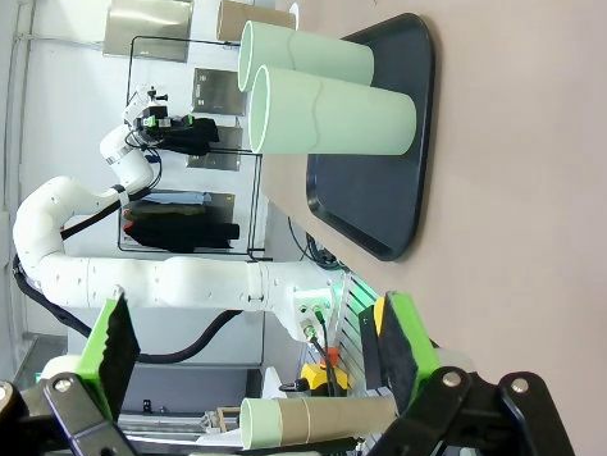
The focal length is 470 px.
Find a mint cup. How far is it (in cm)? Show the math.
Pixel: (302, 113)
Opposite edges: (331, 152), (332, 78)
Apparent size = √((332 - 331)² + (152 - 78)²) = 74 px
True size ≈ 7.2 cm
Distance = focal length × true size / apparent size = 470 × 7.2 / 74 = 45.7 cm
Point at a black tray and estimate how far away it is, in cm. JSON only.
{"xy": [363, 195], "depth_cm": 56.6}
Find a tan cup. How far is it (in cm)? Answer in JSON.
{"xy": [232, 16], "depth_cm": 89.3}
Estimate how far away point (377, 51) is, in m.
0.542
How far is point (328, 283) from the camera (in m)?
0.967
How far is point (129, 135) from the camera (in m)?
1.190
